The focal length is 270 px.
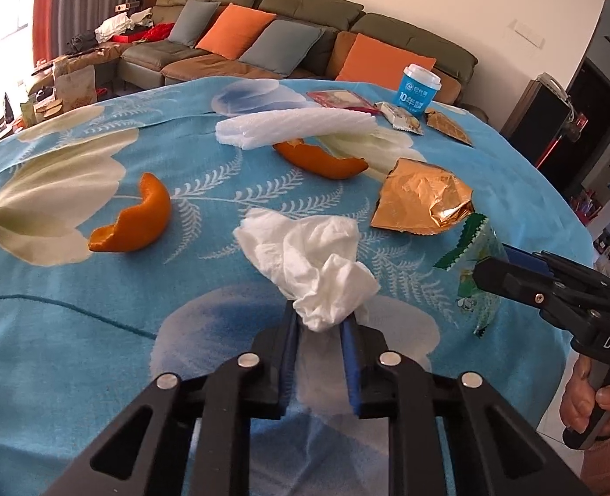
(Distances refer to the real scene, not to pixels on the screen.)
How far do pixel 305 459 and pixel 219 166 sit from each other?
182 millimetres

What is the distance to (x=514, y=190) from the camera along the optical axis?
28.6 centimetres

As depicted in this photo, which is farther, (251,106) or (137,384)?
(251,106)

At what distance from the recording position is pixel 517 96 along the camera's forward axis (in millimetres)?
988

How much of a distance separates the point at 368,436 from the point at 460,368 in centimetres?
6.9

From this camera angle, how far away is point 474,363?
12.8 cm

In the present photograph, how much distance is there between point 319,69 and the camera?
1237 mm

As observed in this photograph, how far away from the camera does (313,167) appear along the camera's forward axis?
190 mm

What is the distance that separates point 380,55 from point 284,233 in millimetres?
1310

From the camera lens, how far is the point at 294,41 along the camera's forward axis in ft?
3.645

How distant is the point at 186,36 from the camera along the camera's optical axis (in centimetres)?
132.2

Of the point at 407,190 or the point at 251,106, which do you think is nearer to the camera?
the point at 407,190

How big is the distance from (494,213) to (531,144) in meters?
1.465

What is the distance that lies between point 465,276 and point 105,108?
1.143 feet

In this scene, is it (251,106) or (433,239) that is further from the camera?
(251,106)

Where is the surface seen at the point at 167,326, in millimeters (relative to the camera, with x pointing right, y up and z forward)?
(-63, -36, 109)

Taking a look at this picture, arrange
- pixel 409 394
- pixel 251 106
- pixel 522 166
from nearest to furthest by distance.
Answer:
pixel 409 394 < pixel 251 106 < pixel 522 166

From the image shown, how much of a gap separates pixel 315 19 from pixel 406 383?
67.72 inches

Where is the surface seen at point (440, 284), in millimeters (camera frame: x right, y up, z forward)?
(89, -25, 161)

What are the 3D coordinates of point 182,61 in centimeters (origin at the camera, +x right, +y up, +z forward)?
(-71.5, 104.8, 113.7)

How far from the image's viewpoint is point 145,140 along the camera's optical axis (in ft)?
0.587

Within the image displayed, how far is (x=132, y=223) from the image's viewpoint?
11.1cm

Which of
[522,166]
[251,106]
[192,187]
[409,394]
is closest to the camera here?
[409,394]
